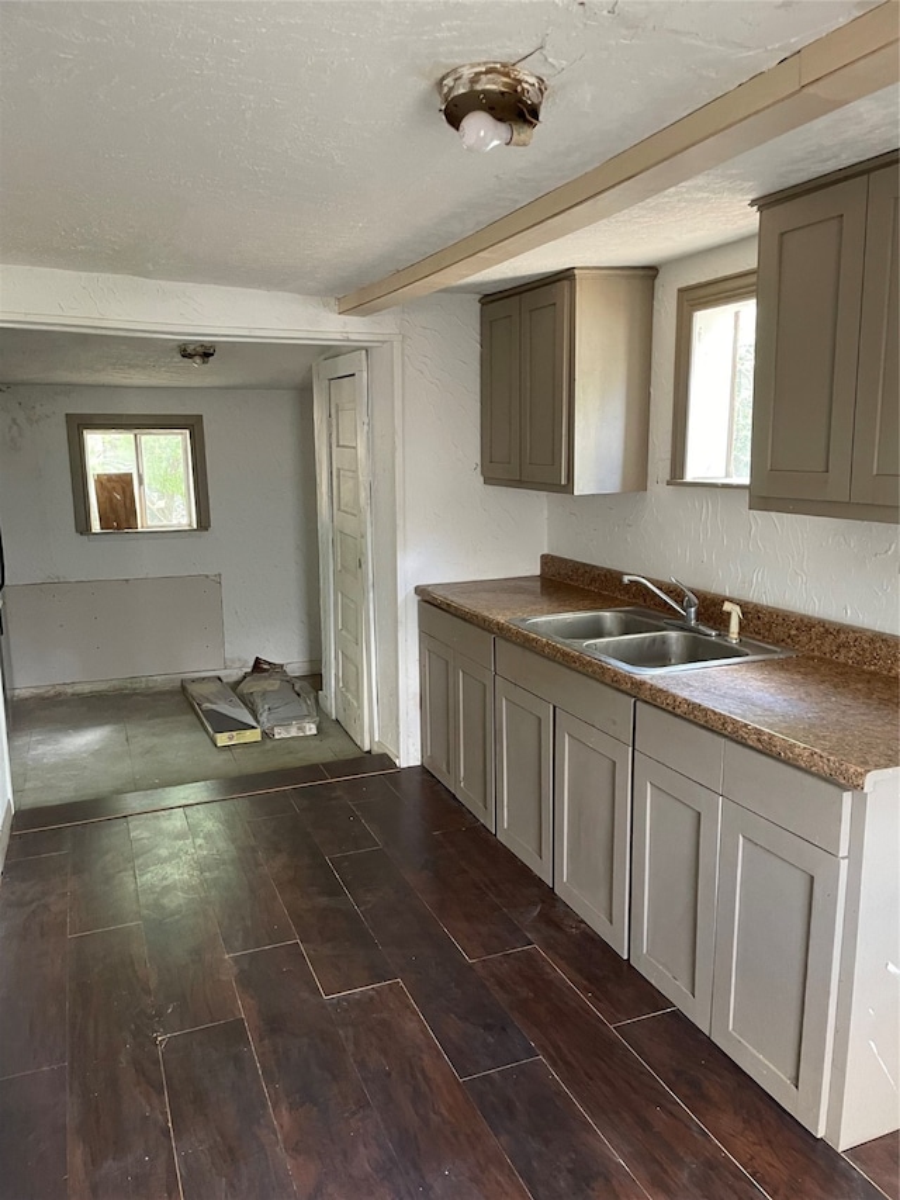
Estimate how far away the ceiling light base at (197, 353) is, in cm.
409.4
